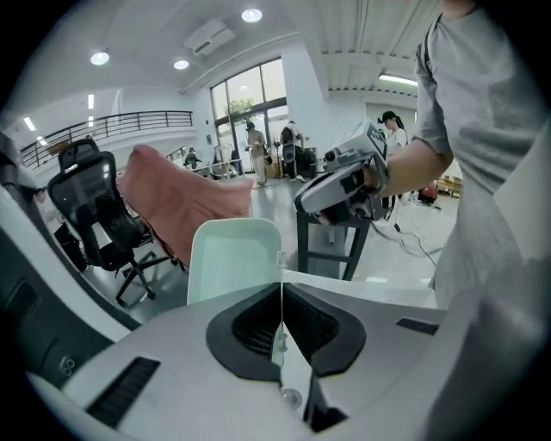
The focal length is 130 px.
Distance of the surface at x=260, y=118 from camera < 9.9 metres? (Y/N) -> Y
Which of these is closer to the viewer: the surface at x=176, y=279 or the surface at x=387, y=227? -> the surface at x=176, y=279
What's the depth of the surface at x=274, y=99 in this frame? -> about 3.55 metres
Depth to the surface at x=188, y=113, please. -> about 4.43 metres
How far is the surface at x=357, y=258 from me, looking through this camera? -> about 0.70 metres
